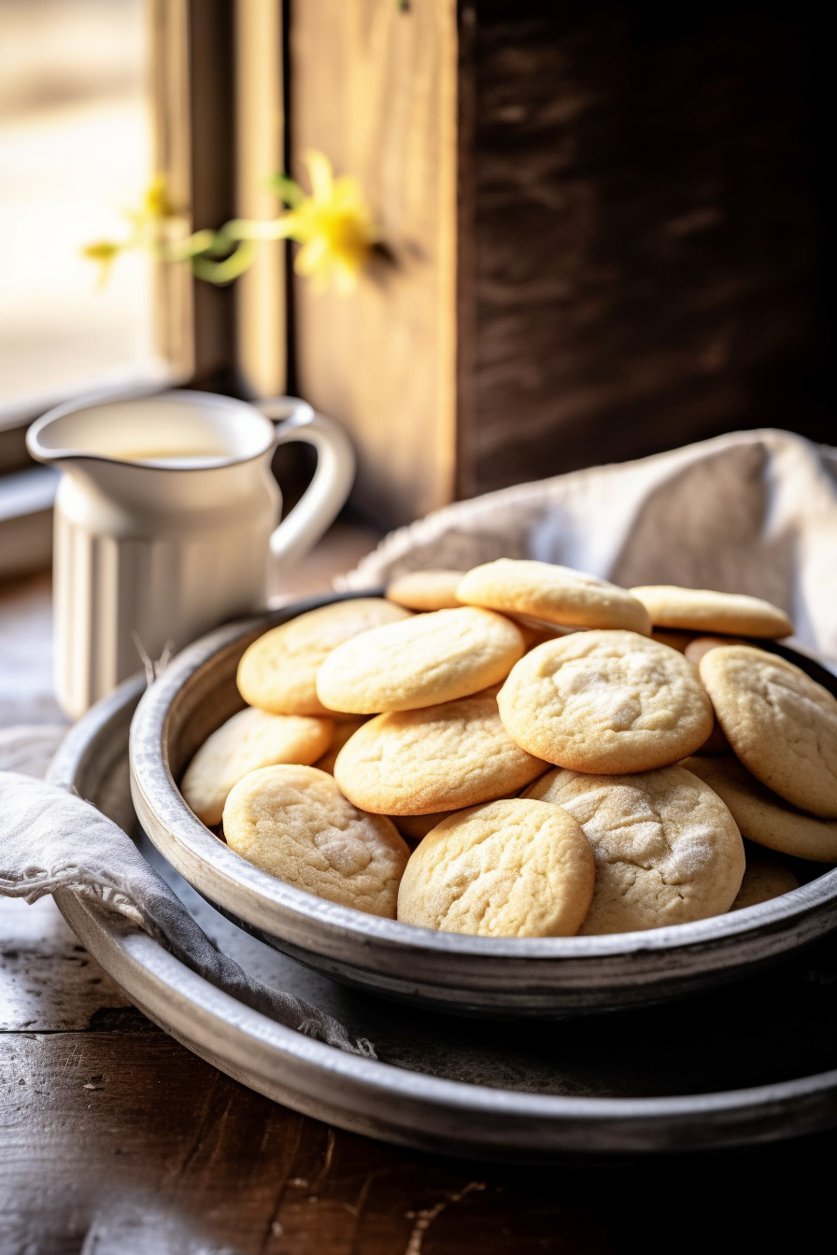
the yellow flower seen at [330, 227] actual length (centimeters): 6.0
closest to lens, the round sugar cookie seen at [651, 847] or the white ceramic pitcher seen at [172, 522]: round sugar cookie
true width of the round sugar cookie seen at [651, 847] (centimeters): 6.4
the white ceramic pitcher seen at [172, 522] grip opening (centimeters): 11.8
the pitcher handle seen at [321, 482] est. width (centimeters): 3.2
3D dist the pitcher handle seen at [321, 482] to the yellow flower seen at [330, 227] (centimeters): 14.8
